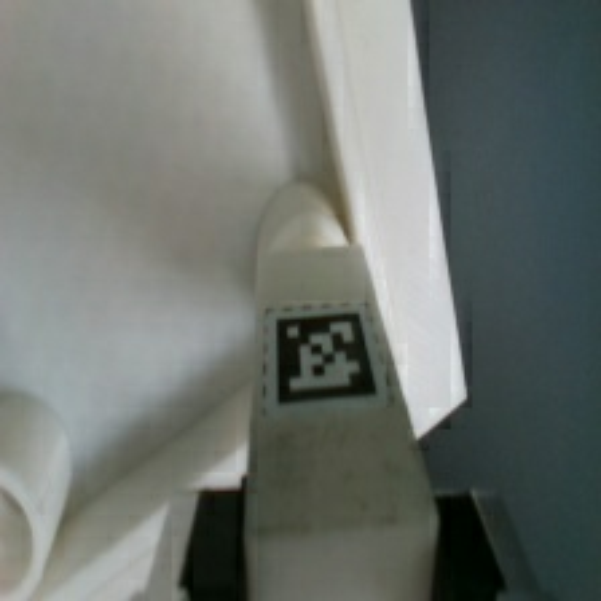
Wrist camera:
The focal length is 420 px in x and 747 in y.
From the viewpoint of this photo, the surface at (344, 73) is 12.5 centimeters away.
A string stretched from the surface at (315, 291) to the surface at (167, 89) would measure 7.4 centimeters.
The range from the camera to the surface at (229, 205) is 15.4 centimeters.
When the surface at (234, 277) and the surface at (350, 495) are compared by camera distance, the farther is the surface at (234, 277).
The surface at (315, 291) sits 10.2 centimeters from the camera.
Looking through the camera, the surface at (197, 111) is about 14.5 centimeters away.
